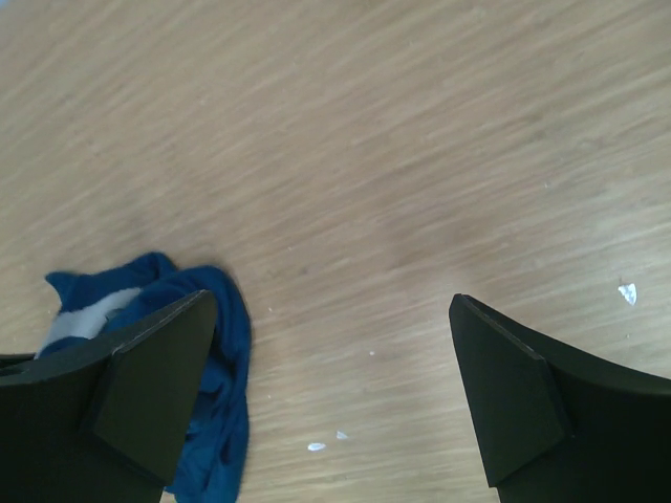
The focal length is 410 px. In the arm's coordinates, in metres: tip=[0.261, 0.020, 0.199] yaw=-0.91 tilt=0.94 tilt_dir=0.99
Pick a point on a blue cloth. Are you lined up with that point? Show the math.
Blue cloth: at (110, 299)
Where the gripper would land if lowered vertically: (431, 272)
Error right in the picture ≈ -0.275 m
Error up in the picture ≈ -0.028 m
Picture right, in the arm's axes = (cos(yaw), sin(yaw)) = (cos(-0.91), sin(-0.91)) = (0.614, -0.790)
Picture up, in the arm's axes = (-sin(yaw), cos(yaw)) = (0.790, 0.614)
Move = error right × picture right + error up × picture up = -0.275 × (0.614, -0.790) + (-0.028) × (0.790, 0.614) = (-0.191, 0.200) m
Goal = tip + move = (0.261, 0.020) + (-0.191, 0.200) = (0.070, 0.220) m
Length of the move = √((-0.191)² + 0.200²) = 0.277 m
Lined up (within 0.02 m)? 0.277 ≥ 0.02, so no
